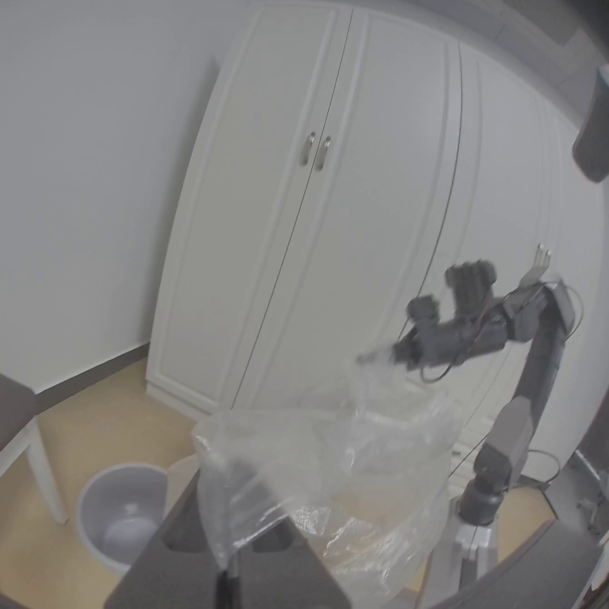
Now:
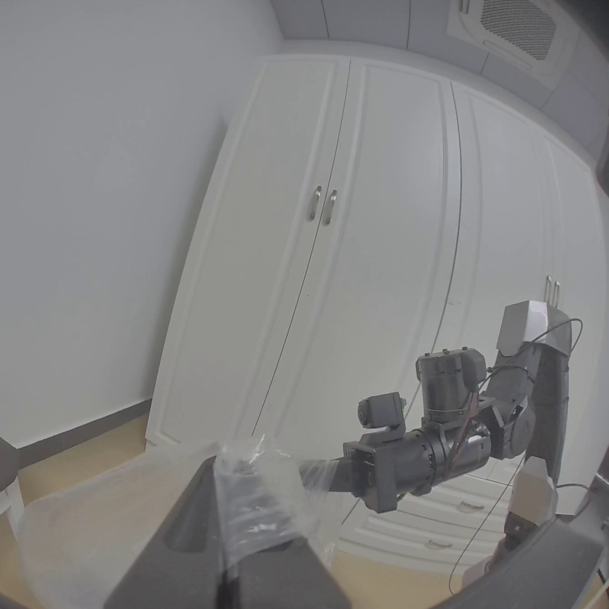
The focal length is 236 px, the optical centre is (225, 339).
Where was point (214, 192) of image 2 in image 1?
[206, 136]
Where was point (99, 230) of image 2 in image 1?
[90, 179]
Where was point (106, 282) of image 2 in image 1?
[100, 231]
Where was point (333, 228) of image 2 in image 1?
[325, 173]
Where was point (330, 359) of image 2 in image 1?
[319, 300]
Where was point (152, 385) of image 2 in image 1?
[149, 330]
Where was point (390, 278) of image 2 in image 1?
[379, 226]
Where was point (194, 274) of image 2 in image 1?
[188, 218]
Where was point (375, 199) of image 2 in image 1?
[369, 147]
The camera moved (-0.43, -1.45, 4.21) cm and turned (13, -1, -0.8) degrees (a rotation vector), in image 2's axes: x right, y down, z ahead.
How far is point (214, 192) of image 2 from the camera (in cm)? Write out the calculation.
In image 1: (206, 136)
Lens distortion: too large to triangulate
Estimated depth ≈ 71.9 cm
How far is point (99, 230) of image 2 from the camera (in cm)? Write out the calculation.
In image 1: (90, 179)
Lens distortion: too large to triangulate
Estimated depth ≈ 64.4 cm
